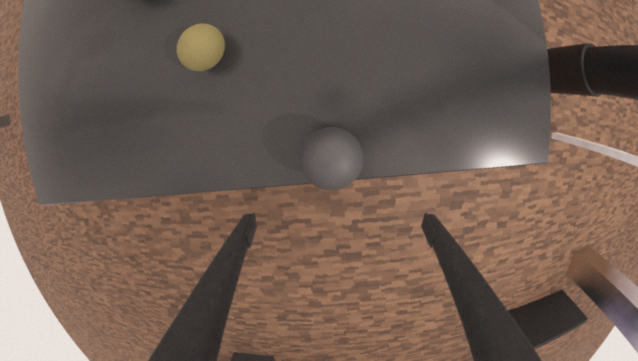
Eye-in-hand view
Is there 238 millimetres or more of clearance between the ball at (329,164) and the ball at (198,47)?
No.

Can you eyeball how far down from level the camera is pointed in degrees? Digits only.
72

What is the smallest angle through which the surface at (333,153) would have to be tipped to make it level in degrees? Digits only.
22

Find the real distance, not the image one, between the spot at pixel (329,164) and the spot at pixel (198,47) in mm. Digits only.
184

